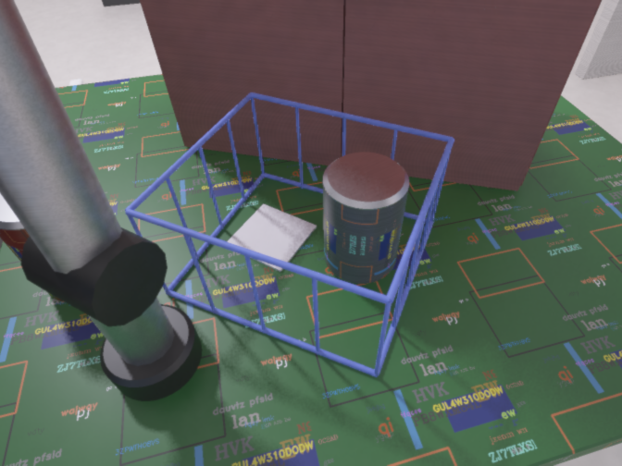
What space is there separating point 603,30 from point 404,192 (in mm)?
2406

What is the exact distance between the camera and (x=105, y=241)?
246mm

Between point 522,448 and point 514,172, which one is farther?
point 514,172

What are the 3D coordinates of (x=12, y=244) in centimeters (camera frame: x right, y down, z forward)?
(-24.0, 0.9, 35.2)

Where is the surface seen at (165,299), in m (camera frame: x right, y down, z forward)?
(-0.140, 0.064, 0.415)

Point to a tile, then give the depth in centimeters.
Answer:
[273,234], 46.4 centimeters

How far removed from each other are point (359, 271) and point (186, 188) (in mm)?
251

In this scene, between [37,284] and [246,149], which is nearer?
[37,284]

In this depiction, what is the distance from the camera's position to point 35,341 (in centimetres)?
39.0

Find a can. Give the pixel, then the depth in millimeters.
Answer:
(363, 215), 344 millimeters

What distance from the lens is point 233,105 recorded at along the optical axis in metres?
0.511

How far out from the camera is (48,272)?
0.253 m

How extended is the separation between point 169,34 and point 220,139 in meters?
0.133

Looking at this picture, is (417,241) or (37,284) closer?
(37,284)

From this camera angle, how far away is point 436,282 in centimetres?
41.6

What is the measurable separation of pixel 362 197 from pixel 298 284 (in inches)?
4.90

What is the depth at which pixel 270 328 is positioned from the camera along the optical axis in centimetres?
38.8

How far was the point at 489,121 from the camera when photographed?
1.453 feet

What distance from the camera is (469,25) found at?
0.381 m
